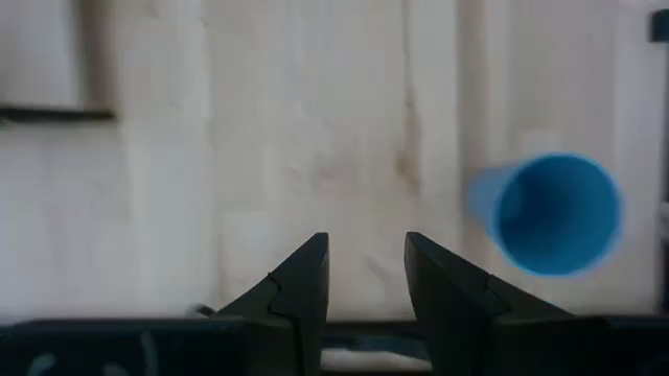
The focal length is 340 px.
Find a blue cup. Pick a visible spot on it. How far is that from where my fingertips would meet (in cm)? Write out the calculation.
Where the fingertips would meet: pixel (368, 250), depth ≈ 11.0 cm
Blue cup: pixel (553, 213), depth ≈ 26.9 cm
Forward = object depth − fingertip depth = 26.9 − 11.0 = 15.9 cm
Right of the fingertips ≈ 16.3 cm
Down from the fingertips ≈ -0.1 cm
Distance = √(forward² + right² + down²) = √(15.9² + 16.3² + (-0.1)²) = 22.8 cm
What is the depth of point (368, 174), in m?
0.322
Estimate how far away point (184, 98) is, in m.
0.328
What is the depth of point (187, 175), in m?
0.335
